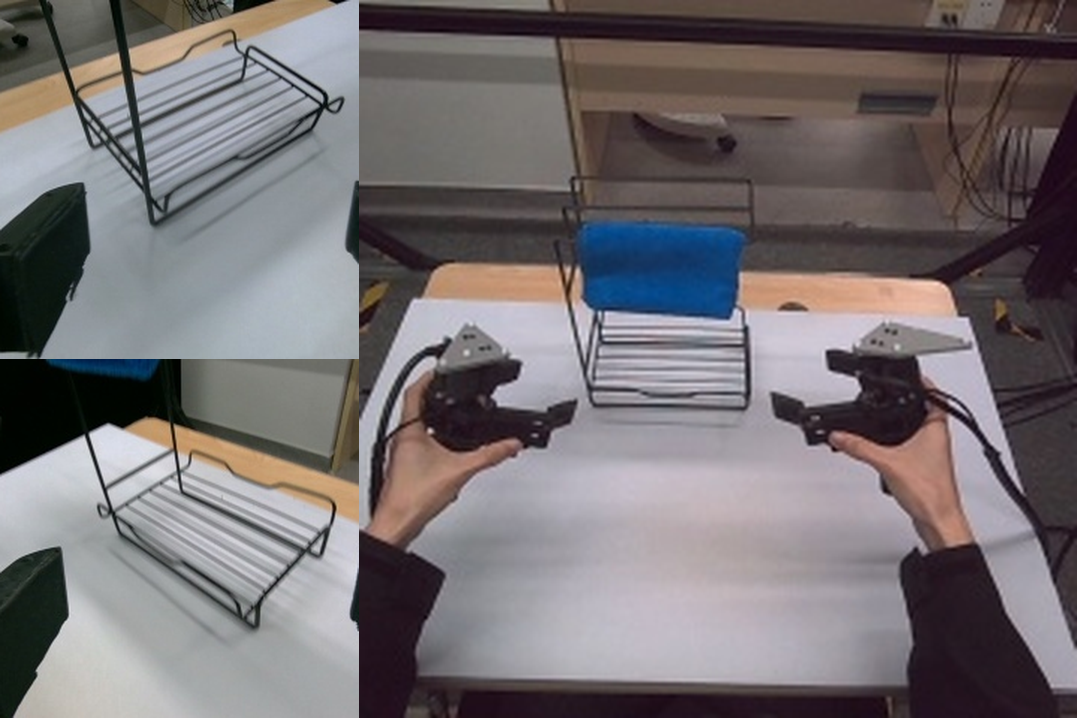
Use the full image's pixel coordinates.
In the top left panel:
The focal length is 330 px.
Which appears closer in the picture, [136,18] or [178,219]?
[178,219]

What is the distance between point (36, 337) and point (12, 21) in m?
2.051

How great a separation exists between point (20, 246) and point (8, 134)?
0.301 metres

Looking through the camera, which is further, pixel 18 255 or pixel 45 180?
pixel 45 180

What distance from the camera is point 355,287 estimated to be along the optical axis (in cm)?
22.9

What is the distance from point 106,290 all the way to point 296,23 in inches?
18.22

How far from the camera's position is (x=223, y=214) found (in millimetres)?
268

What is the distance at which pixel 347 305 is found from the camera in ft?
0.726

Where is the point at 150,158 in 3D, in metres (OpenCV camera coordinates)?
(-0.027, -0.020, 0.307)

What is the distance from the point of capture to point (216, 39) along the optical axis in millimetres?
480

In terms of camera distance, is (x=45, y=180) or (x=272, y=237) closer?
(x=272, y=237)

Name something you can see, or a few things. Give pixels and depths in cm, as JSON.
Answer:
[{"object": "rack", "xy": [204, 127], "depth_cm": 33.3}]

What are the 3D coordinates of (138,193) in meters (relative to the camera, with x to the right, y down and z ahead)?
(-0.035, 0.012, 0.280)

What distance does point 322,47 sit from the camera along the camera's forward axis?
1.438 ft

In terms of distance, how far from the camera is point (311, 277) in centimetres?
23.4

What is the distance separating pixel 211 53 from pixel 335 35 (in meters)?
0.191

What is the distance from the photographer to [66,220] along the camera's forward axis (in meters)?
0.081

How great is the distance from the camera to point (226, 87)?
0.377m
